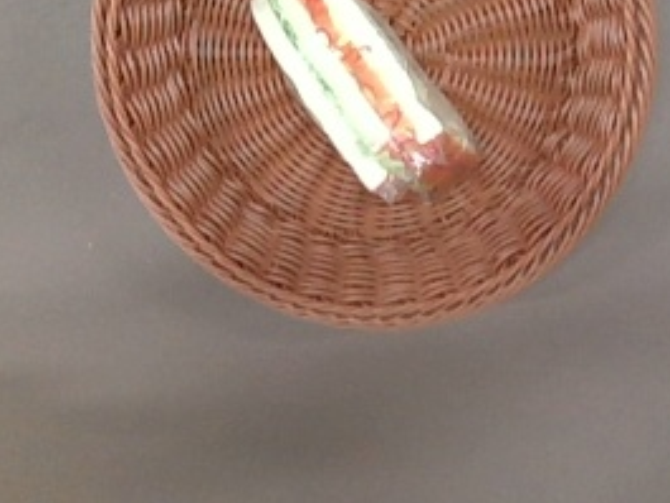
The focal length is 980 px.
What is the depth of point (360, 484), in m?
0.646
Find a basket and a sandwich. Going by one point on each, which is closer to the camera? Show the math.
Basket: pixel (201, 178), depth: about 55.4 cm
Sandwich: pixel (362, 79), depth: about 46.4 cm
Comparison: 46.4 < 55.4
Closer to the camera: sandwich
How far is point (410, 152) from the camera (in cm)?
45.0
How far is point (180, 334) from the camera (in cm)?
61.2
